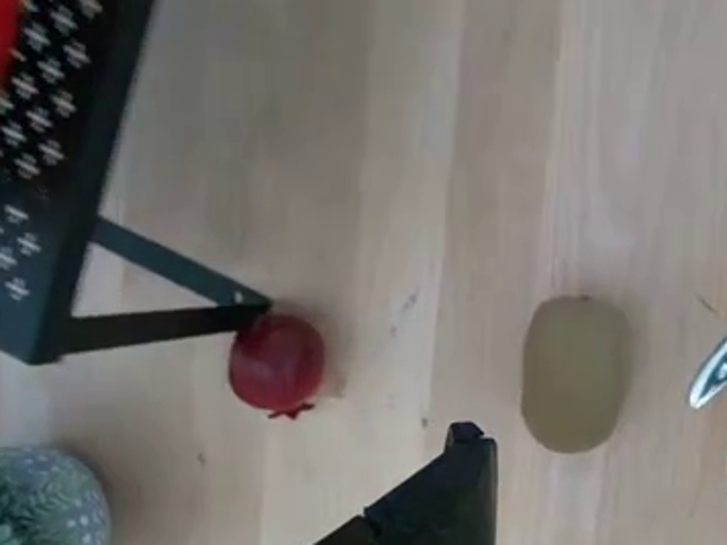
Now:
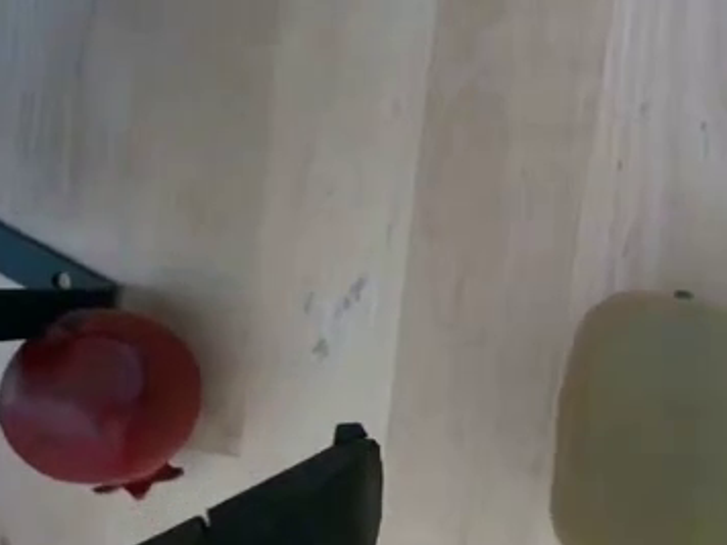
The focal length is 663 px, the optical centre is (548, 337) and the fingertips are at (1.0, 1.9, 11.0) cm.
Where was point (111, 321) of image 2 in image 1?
[282, 321]
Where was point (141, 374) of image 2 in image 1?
[301, 349]
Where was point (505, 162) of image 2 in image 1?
[495, 224]
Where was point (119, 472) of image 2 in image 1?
[287, 404]
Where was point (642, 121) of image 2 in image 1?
[567, 202]
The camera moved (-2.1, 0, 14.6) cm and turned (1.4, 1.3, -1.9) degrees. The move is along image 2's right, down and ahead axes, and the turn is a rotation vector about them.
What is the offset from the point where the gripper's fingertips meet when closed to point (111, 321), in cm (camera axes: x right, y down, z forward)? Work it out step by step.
Match in image 1: (282, 321)
Lens distortion: small
With the camera's turn undone = (282, 321) rotated by (-1.4, -1.3, 1.9) degrees = (265, 328)
Parallax in x = 265 - 111 = 154 px
Pixels from centre = 265 - 548 = -283 px
Depth = (focal length · move right - pixels from centre · move ahead) / parallax = (663 · (-2.1) - (-283) · 14.6) / 154 = (-1392.3 - (-4131.8)) / 154 = 2739.5 / 154 = 17.8 cm
Right of the camera ≈ -11.9 cm
Down from the camera ≈ -0.4 cm
From the fingertips = (right, down, depth) - fingertips = (-11.9, -0.4, 17.8) - (1.0, 1.9, 11.0) = (-12.9, -2.3, 6.8) cm
Between the fingers? no
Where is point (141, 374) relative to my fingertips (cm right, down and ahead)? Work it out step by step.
Match in image 1: (301, 349)
Lens distortion: small
With the camera's turn undone = (301, 349) rotated by (-1.4, -1.3, 1.9) degrees = (283, 357)
Parallax in x = 283 - 141 = 142 px
Pixels from centre = 283 - 548 = -265 px
Depth = (focal length · move right - pixels from centre · move ahead) / parallax = (663 · (-2.1) - (-265) · 14.6) / 142 = (-1392.3 - (-3869)) / 142 = 2476.7 / 142 = 17.4 cm
Right of the camera ≈ -10.8 cm
Down from the camera ≈ 1.0 cm
From the fingertips = (right, down, depth) - fingertips = (-10.8, 1.0, 17.4) - (1.0, 1.9, 11.0) = (-11.8, -0.9, 6.4) cm
Between the fingers? no
